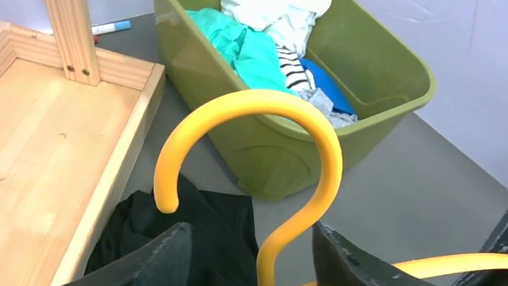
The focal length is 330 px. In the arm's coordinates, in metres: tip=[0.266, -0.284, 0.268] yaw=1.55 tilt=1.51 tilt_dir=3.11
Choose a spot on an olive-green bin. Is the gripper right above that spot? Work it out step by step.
Olive-green bin: pixel (387, 83)
Going straight down, the gripper lands at: (250, 229)
Error right in the image ≈ 0.230 m
Error up in the image ≈ 0.339 m
Image right, in the arm's axes = (cos(yaw), sin(yaw)) = (cos(1.55), sin(1.55)) = (0.021, 1.000)
Image up, in the arm's axes = (-sin(yaw), cos(yaw)) = (-1.000, 0.021)
Move = error right · image right + error up · image up = 0.230 · (0.021, 1.000) + 0.339 · (-1.000, 0.021) = (-0.334, 0.237) m
Goal = tip + move = (0.266, -0.284) + (-0.334, 0.237) = (-0.068, -0.047) m
Distance to move = √((-0.334)² + 0.237²) = 0.410 m
Lined up (within 0.02 m)? 0.410 ≥ 0.02, so no
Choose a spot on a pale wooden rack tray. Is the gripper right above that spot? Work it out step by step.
Pale wooden rack tray: pixel (65, 107)
Going straight down, the gripper lands at: (250, 229)
Error right in the image ≈ -0.222 m
Error up in the image ≈ 0.290 m
Image right, in the arm's axes = (cos(yaw), sin(yaw)) = (cos(1.55), sin(1.55)) = (0.021, 1.000)
Image up, in the arm's axes = (-sin(yaw), cos(yaw)) = (-1.000, 0.021)
Move = error right · image right + error up · image up = -0.222 · (0.021, 1.000) + 0.290 · (-1.000, 0.021) = (-0.295, -0.216) m
Goal = tip + move = (0.266, -0.284) + (-0.295, -0.216) = (-0.029, -0.500) m
Distance to move = √((-0.295)² + (-0.216)²) = 0.366 m
Lined up (within 0.02 m)? 0.366 ≥ 0.02, so no
